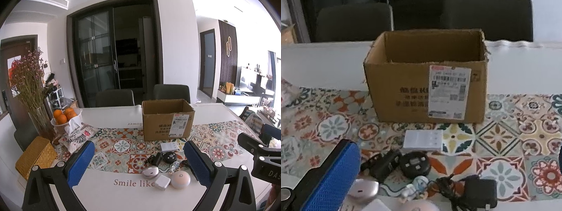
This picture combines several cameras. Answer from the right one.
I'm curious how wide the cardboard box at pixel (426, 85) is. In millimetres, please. About 227 millimeters across.
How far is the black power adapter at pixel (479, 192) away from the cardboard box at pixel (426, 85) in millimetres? They're about 214 millimeters apart.
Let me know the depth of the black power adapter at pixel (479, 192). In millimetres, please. The depth is 359 millimeters.
